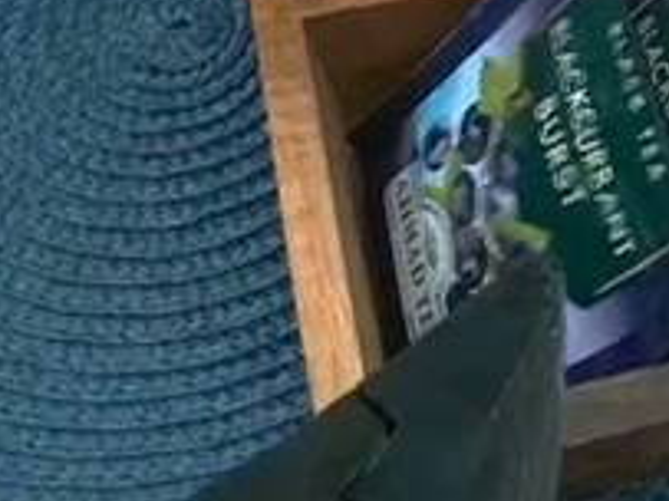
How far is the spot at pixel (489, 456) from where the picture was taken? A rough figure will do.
about 7 cm
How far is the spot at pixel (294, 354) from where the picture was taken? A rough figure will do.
about 22 cm
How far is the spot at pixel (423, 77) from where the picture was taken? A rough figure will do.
about 18 cm
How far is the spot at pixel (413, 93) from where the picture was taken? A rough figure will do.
about 19 cm
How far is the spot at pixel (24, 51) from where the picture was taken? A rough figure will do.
about 25 cm
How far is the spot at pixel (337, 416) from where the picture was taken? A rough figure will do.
about 7 cm
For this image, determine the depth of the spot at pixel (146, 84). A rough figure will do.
about 24 cm
